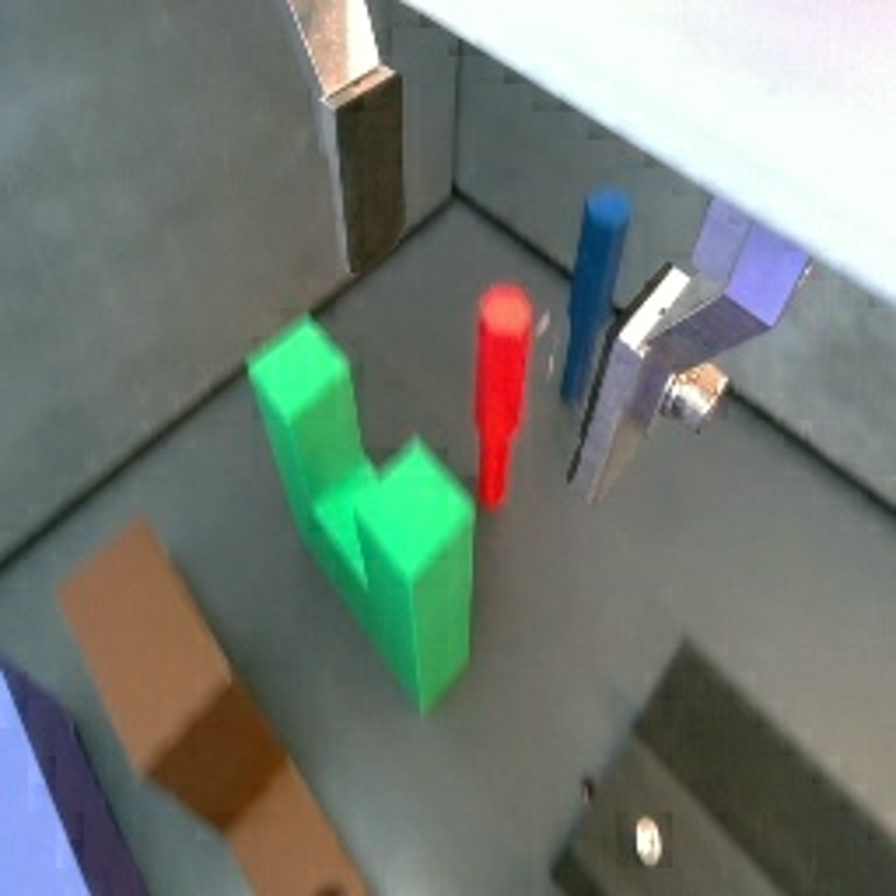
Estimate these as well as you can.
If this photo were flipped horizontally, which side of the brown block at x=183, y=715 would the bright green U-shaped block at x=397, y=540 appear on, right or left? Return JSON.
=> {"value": "left"}
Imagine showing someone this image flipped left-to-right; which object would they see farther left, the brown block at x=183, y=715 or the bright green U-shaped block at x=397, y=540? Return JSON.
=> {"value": "the bright green U-shaped block"}
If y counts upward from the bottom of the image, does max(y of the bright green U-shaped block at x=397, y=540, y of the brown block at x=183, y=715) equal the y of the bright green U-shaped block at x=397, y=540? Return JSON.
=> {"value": "yes"}
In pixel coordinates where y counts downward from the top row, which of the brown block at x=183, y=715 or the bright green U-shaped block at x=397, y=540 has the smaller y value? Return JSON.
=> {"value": "the bright green U-shaped block"}
